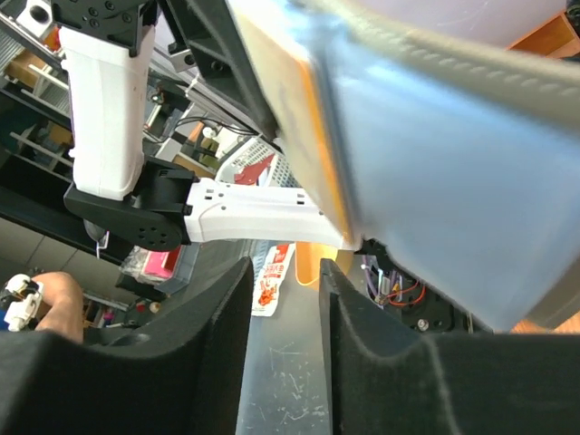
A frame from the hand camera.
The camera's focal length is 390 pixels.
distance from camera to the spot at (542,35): 50.1 cm.
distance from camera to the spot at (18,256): 382.0 cm.
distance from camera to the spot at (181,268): 344.7 cm.
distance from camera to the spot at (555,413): 2.9 cm.
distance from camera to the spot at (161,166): 45.8 cm.
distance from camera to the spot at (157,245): 44.3 cm.
